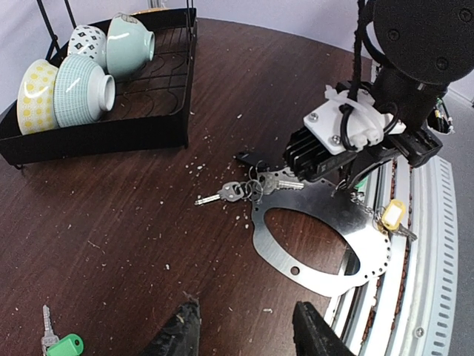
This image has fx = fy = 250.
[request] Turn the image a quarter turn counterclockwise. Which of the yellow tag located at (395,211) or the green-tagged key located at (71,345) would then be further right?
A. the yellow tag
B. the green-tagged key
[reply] B
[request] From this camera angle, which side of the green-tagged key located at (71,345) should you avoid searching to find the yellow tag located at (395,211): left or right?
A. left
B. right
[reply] A
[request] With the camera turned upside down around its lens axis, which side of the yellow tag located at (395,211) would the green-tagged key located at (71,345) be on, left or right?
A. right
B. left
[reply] A
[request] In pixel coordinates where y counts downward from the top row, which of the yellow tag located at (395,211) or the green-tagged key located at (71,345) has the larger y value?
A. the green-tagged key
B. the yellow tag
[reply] A
